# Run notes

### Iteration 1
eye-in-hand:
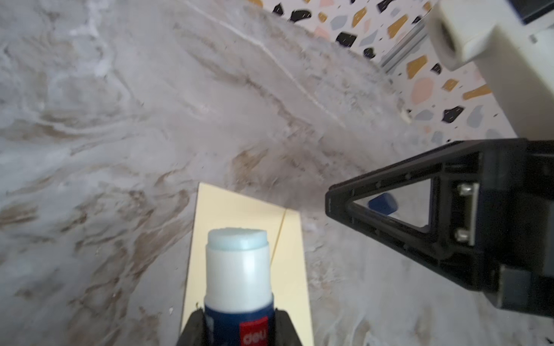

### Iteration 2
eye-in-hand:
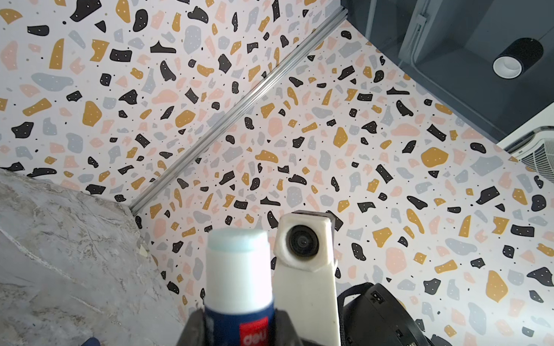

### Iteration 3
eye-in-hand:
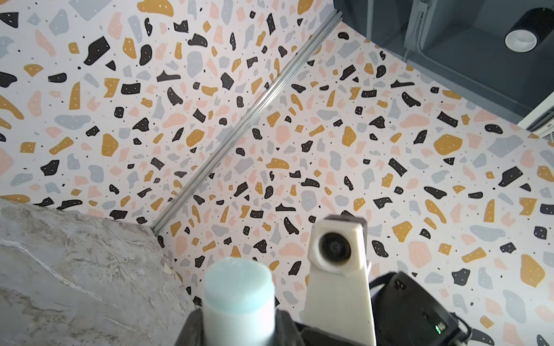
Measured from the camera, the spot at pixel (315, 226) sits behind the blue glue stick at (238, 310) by 12 centimetres.
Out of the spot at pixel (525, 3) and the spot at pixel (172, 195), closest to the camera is the spot at pixel (172, 195).
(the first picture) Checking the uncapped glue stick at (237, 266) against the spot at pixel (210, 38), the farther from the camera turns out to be the spot at pixel (210, 38).
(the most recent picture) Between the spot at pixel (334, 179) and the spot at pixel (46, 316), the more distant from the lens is the spot at pixel (334, 179).
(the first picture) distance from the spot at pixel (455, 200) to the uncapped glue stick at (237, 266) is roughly 12 centimetres
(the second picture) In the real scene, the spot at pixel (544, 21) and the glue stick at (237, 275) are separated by 315 centimetres, point to point.
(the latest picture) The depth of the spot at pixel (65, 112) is 47 centimetres.
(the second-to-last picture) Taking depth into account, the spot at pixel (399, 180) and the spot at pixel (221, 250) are 77 centimetres apart.
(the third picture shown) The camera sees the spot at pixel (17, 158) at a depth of 45 centimetres.
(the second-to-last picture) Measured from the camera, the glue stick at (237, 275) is 8 centimetres away.
